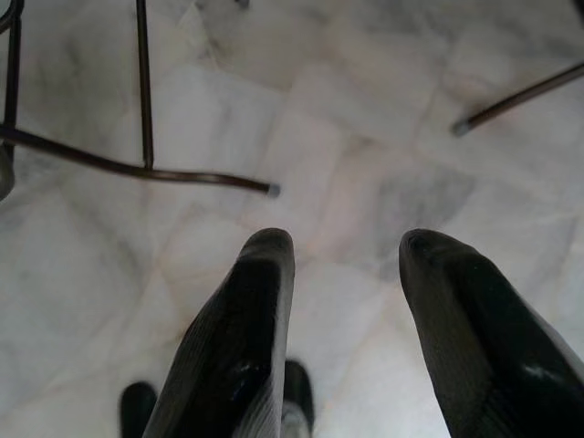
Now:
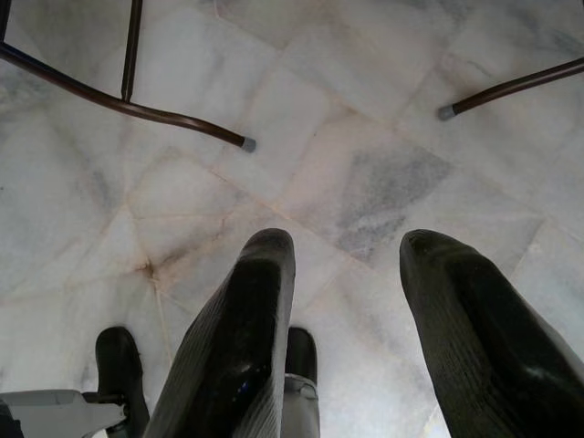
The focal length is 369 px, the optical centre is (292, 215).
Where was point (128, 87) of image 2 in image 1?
[148, 153]
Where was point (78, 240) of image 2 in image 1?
[112, 315]
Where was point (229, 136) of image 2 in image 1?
[251, 185]
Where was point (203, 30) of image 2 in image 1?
[206, 85]
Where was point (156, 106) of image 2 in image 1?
[171, 166]
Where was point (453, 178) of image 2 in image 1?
[481, 191]
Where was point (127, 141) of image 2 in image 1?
[147, 206]
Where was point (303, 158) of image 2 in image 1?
[328, 195]
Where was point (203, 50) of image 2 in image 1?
[209, 105]
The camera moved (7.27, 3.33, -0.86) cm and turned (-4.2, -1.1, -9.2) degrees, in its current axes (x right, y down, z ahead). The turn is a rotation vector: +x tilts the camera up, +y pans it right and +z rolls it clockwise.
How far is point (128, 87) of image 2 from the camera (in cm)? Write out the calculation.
In image 1: (148, 153)
Lens distortion: small
Corrected for the turn = (148, 153) rotated by (4.2, 1.1, 9.2) degrees = (168, 103)
Parallax in x = 168 - 128 = 40 px
Pixels from centre = 168 - 292 = -124 px
Depth = (focal length * move right - pixels from centre * move ahead) / parallax = (369 * 7.27 - (-124) * (-0.86)) / 40 = (2682.63 - 106.64) / 40 = 2575.99 / 40 = 64.4 cm
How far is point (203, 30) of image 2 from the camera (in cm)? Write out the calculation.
In image 1: (206, 85)
Lens distortion: small
Corrected for the turn = (206, 85) rotated by (4.2, 1.1, 9.2) degrees = (236, 42)
Parallax in x = 236 - 203 = 33 px
Pixels from centre = 236 - 292 = -56 px
Depth = (focal length * move right - pixels from centre * move ahead) / parallax = (369 * 7.27 - (-56) * (-0.86)) / 33 = (2682.63 - 48.16) / 33 = 2634.47 / 33 = 79.8 cm
